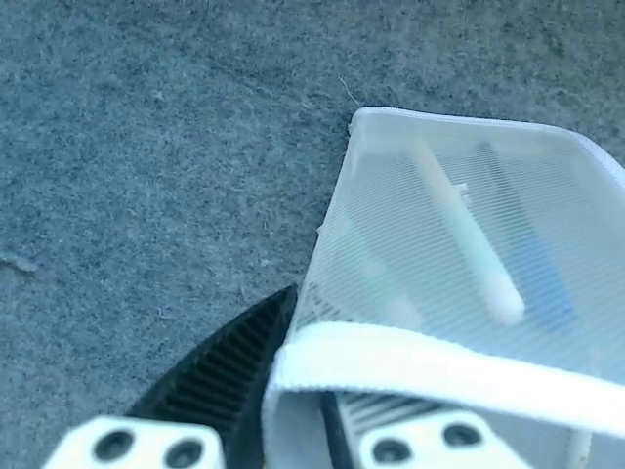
**What depth does the camera see the white pen at x=463, y=244 at?**
255 mm

**Tell me the distance from the viewpoint to the blue pen at x=532, y=263.**
255 mm

**Say whether pixel x=547, y=203 is located less than 400 mm from the camera that shot this.**
yes

**distance from camera to pixel x=263, y=134?**
270 mm

**Give the 3D distance separating the white pen at x=463, y=244 and pixel x=544, y=87.**
107 mm

**What's the camera depth reading for pixel x=350, y=164?**
261 mm

**What depth does the camera see pixel x=544, y=87 at?**
265 mm

